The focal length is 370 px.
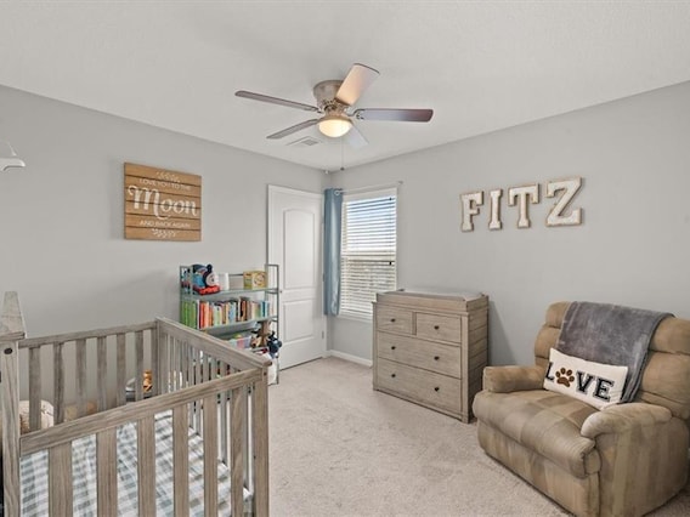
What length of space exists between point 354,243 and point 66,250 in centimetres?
287

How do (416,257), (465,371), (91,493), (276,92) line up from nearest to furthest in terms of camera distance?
(91,493) < (276,92) < (465,371) < (416,257)

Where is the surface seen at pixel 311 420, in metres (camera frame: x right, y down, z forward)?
(-0.27, 1.29, 2.95)

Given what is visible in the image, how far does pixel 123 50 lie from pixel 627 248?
3426 millimetres

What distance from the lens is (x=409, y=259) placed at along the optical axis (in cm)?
401

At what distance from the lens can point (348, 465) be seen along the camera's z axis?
91.7 inches

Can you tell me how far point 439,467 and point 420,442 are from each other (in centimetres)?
31

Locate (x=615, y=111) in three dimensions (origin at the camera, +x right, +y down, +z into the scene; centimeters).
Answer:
(194, -106, 269)

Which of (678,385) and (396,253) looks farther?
(396,253)

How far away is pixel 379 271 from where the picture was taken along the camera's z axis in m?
4.33

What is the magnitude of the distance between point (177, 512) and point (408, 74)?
95.1 inches

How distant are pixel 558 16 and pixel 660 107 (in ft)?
4.46

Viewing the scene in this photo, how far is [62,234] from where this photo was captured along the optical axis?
2.67 meters

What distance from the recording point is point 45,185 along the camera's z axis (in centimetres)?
259

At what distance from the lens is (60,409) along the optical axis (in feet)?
6.23

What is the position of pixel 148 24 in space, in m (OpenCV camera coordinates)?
(-0.95, -1.13, 1.79)

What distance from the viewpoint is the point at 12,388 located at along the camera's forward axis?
103cm

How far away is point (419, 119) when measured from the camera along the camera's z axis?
2215 millimetres

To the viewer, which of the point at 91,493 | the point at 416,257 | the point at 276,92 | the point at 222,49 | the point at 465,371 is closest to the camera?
the point at 91,493

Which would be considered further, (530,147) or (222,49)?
(530,147)

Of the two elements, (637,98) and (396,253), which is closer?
(637,98)

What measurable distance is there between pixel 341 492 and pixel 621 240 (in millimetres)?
2521

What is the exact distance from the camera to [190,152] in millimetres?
3431
